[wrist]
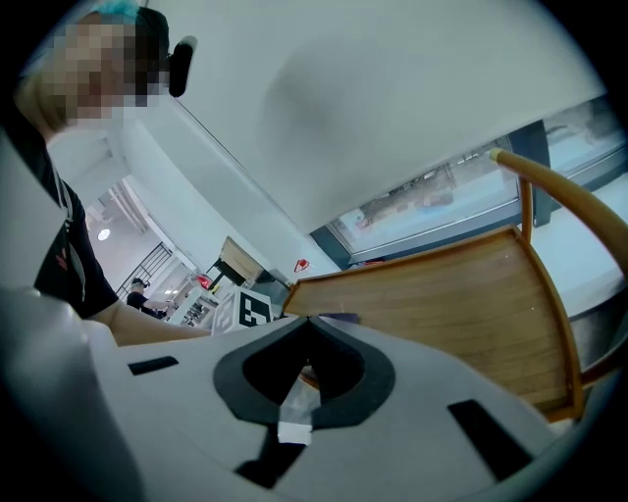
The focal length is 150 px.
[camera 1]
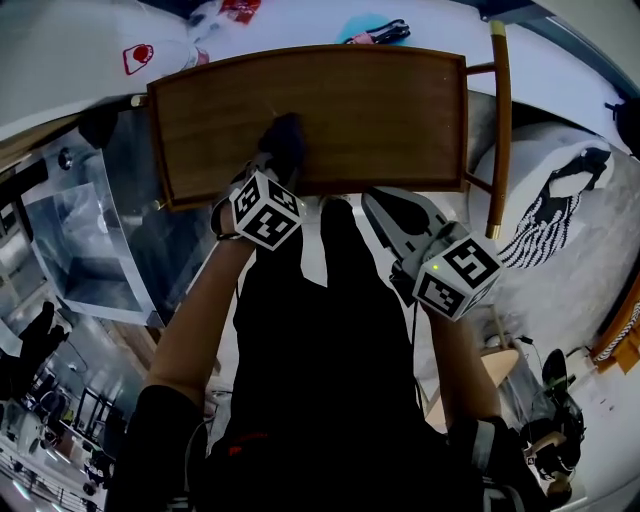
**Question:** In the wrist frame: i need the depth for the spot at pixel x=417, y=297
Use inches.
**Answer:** Approximately 9.0 inches.

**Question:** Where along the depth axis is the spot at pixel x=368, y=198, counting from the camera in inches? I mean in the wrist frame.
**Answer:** About 17.4 inches from the camera.

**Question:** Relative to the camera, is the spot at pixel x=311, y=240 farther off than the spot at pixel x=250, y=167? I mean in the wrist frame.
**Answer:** Yes

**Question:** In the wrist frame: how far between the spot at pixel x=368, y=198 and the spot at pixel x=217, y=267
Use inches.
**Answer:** Estimated: 29.1 inches.

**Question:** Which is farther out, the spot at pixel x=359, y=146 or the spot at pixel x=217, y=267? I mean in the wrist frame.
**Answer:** The spot at pixel x=217, y=267, by depth.

